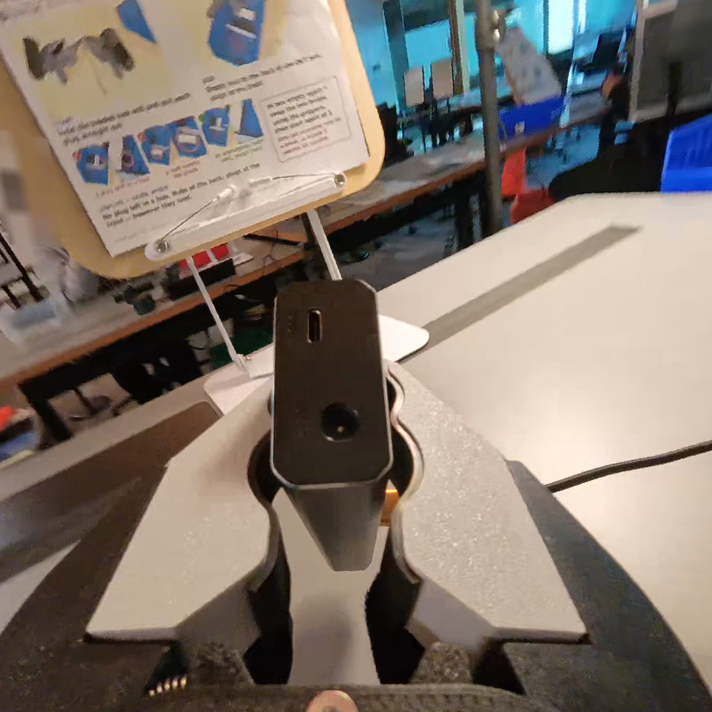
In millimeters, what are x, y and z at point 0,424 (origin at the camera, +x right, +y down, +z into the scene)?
(-2349, 454, 2779)

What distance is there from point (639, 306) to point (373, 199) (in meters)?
1.653

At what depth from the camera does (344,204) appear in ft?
6.708

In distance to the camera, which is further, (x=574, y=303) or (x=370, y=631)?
(x=574, y=303)

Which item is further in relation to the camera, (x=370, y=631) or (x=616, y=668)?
(x=370, y=631)

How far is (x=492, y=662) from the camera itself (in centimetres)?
5.8

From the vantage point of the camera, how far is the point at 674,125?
1.779 m

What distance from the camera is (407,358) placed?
0.459 m

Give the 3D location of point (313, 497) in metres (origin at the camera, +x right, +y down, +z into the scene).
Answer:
(-0.009, 0.029, 0.088)

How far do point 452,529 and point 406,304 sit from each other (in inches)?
20.29

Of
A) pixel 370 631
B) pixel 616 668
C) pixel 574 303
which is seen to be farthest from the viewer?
pixel 574 303

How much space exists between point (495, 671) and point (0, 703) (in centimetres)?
6.5

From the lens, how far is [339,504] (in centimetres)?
9.3

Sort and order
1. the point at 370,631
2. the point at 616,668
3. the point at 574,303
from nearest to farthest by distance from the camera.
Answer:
the point at 616,668 < the point at 370,631 < the point at 574,303

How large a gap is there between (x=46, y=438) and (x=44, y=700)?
6.613 ft

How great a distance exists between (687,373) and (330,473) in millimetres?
354

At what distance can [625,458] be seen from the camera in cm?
28.0

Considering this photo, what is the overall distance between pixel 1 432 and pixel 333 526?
2.259 metres

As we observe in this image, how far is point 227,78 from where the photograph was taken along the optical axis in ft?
1.446

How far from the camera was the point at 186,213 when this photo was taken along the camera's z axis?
438 millimetres

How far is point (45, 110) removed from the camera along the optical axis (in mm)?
384

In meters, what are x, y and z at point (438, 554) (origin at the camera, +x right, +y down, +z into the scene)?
(0.014, 0.033, 0.072)

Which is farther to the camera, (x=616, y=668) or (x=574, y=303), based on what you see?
(x=574, y=303)
